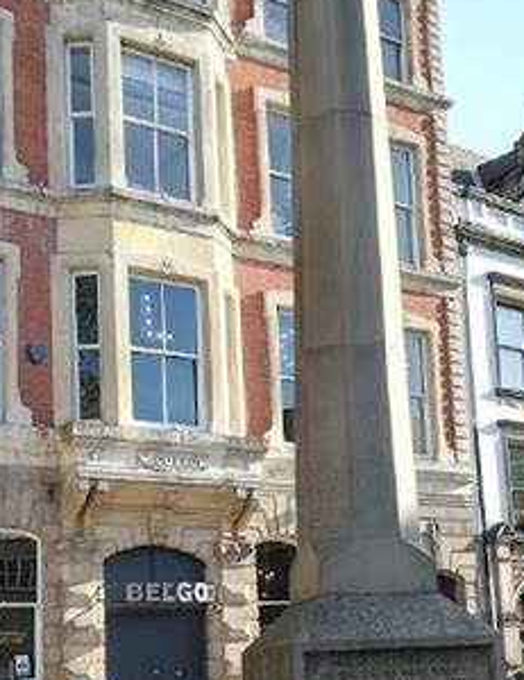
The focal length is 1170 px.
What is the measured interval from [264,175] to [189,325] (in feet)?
11.6

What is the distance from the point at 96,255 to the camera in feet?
60.8

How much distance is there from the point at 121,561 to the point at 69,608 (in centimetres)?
118

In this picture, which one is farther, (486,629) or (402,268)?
(402,268)

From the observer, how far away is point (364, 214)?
7.58m

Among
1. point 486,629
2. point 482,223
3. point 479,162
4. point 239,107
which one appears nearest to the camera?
point 486,629

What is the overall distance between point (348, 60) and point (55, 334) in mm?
11079

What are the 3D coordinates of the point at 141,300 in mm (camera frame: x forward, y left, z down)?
(18907, 1882, -613)

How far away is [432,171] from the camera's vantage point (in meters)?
23.9

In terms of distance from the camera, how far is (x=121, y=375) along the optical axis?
1805cm

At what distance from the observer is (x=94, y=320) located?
1842 centimetres

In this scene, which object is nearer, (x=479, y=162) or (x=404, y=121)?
(x=404, y=121)

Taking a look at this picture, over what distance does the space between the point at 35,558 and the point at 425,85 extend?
1289cm

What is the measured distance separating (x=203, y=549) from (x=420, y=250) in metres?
8.09

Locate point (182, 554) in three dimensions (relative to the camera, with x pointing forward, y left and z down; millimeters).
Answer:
(18501, 1250, 3379)

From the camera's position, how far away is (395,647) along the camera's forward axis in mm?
6308

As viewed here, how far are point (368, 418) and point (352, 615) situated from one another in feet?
4.06

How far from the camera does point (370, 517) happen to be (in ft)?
22.8

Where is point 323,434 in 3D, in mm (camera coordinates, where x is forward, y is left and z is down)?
(7191, -376, 578)

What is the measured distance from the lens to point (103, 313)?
60.2ft

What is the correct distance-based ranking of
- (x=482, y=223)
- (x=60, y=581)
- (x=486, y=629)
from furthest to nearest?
(x=482, y=223)
(x=60, y=581)
(x=486, y=629)

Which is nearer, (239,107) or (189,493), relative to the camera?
(189,493)

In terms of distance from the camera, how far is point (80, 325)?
60.4 ft
